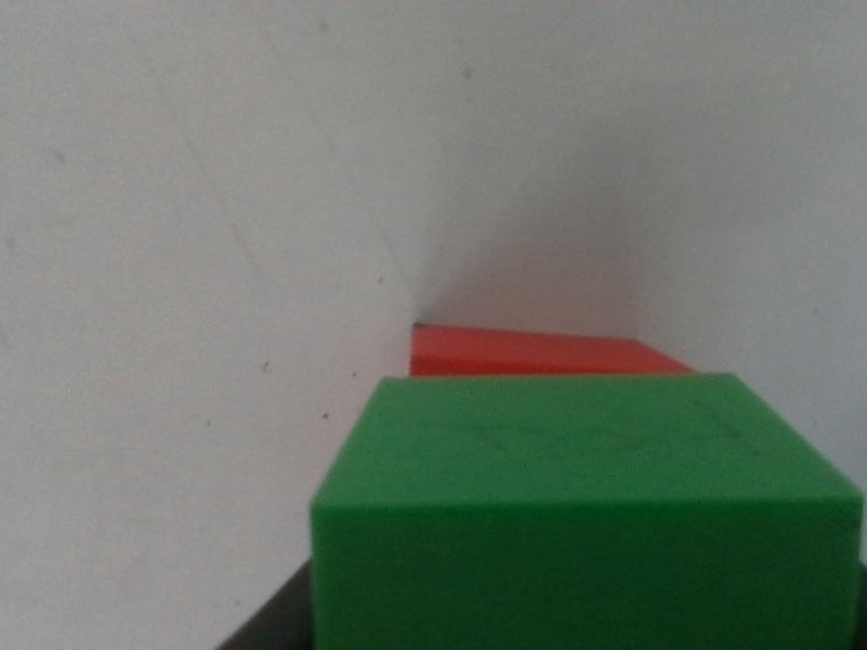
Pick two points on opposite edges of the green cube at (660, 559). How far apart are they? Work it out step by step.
Physical span ≈ 5.3 cm
Edge pixels: (314, 559), (857, 559)
Apparent span = 857 − 314 = 543 px
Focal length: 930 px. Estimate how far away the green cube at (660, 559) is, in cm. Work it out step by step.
Distance = focal length × physical span / apparent span = 930 × 5.3 / 543 = 9.1 cm
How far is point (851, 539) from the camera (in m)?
0.09
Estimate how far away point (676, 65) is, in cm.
19.8
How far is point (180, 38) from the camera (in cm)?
18.7
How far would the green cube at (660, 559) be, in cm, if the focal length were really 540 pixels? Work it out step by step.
Distance = focal length × physical span / apparent span = 540 × 5.3 / 543 = 5.3 cm
